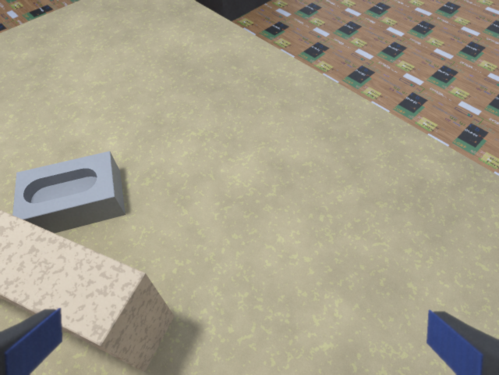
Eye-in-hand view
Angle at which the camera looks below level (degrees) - 55°
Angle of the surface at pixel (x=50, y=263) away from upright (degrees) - 90°
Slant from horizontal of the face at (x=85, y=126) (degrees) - 0°
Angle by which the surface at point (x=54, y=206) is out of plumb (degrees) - 89°
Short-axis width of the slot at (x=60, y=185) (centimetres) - 3 cm
